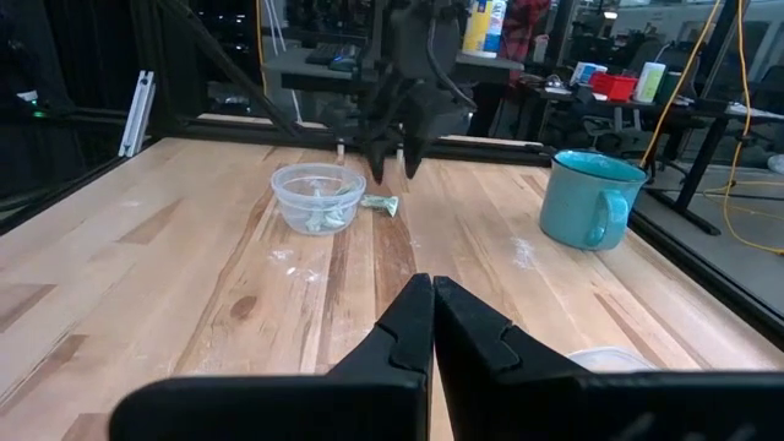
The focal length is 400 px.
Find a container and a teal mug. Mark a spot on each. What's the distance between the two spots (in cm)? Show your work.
Container: pixel (316, 213), depth ≈ 43.0 cm
Teal mug: pixel (594, 184), depth ≈ 44.3 cm
Difference in the image plane ≈ 30.9 cm
Depth difference = 44.3 - 43.0 = 1.3 cm
Distance = √(difference in the image plane² + depth difference²) = √(30.9² + 1.3²) = 30.9 cm
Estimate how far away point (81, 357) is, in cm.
26.9
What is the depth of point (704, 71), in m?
3.121
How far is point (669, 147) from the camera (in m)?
3.352
